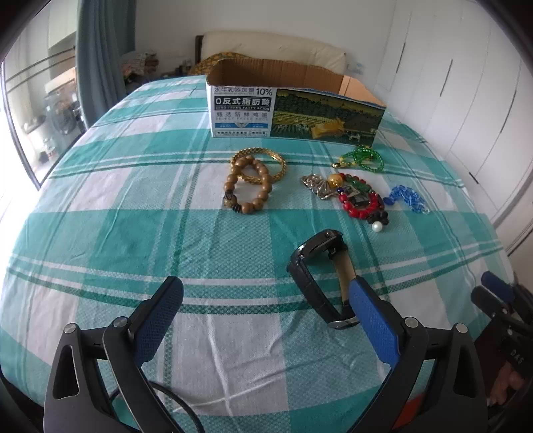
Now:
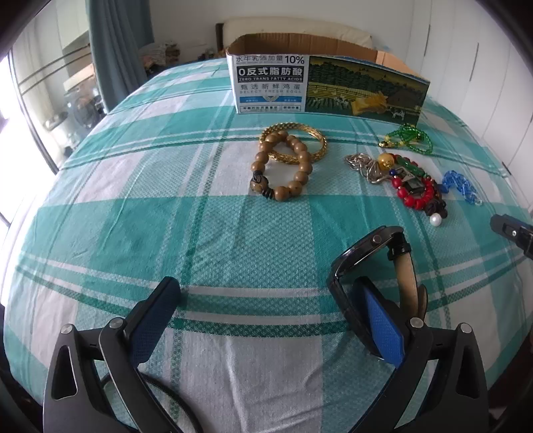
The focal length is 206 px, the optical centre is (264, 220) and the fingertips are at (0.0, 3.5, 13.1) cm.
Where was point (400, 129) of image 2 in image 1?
[354, 150]
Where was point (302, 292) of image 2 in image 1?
[263, 281]
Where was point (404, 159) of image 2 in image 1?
[354, 177]
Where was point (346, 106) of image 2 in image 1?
[307, 131]
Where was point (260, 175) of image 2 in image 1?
[230, 193]
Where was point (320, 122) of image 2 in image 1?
[283, 145]
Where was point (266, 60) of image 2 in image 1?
[239, 91]
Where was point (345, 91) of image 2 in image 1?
[306, 119]
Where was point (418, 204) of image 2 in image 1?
[361, 215]
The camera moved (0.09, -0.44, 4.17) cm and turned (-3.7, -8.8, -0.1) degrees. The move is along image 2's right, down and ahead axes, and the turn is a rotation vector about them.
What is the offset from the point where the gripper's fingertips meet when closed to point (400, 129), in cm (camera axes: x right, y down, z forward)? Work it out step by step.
Match in image 1: (354, 150)
Lens distortion: too large to triangulate
Depth ≈ 20.7 cm
Right of the camera ≈ 17.8 cm
Down from the camera ≈ -12.0 cm
From the fingertips = (right, down, depth) - fingertips = (17.8, -12.0, 20.7) - (0.0, 3.5, 13.1) = (17.8, -15.5, 7.6) cm
Would the fingertips close on that exact spot? no
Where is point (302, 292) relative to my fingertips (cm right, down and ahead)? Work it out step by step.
Match in image 1: (263, 281)
Lens distortion: small
Corrected for the turn = (263, 281) rotated by (3.7, 8.8, 0.1) degrees = (295, 267)
Parallax in y = 267 - 292 = -25 px
Pixels from centre = 267 - 220 = 47 px
Depth = (focal length × move down - pixels from centre × move ahead) / parallax = (206 × (-0.44) - 47 × 4.17) / (-25) = (-90.64 - 195.99) / (-25) = -286.63 / (-25) = 11.5 cm
Right of the camera ≈ 2.2 cm
Down from the camera ≈ 4.2 cm
From the fingertips = (right, down, depth) - fingertips = (2.2, 4.2, 11.5) - (0.0, 3.5, 13.1) = (2.2, 0.7, -1.6) cm
Would the fingertips close on that exact spot? maybe
